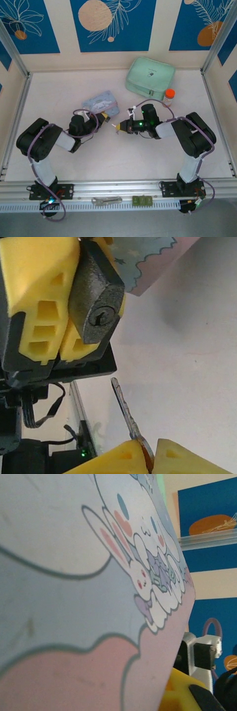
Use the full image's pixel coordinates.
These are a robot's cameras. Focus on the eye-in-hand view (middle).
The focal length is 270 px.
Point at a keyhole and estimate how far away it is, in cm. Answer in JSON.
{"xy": [100, 318], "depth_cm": 11.0}
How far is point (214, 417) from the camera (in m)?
0.164
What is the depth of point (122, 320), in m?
0.335
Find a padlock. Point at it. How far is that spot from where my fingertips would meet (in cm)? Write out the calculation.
Where the fingertips would meet: pixel (149, 455), depth ~ 9.4 cm
Padlock: pixel (95, 298), depth ~ 10.1 cm
Ahead = object depth - fingertip depth = 10.1 - 9.4 = 0.7 cm
Right of the fingertips ~ -2.0 cm
Down from the fingertips ~ -5.7 cm
Total distance = sqrt(ahead**2 + right**2 + down**2) = sqrt(0.7**2 + (-2.0)**2 + (-5.7)**2) = 6.1 cm
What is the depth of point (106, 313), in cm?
11.0
